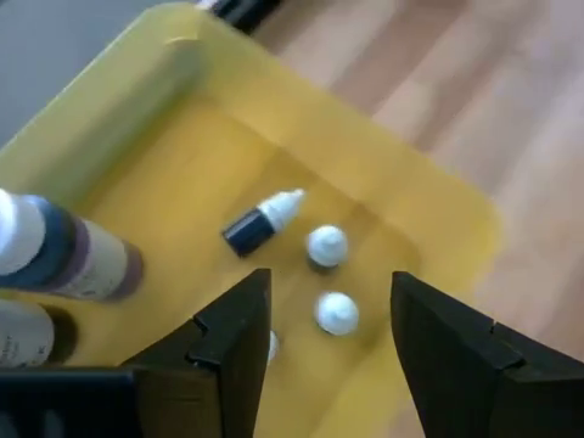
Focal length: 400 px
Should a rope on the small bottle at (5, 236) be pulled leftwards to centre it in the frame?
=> no
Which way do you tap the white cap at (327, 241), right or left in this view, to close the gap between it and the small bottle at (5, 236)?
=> left
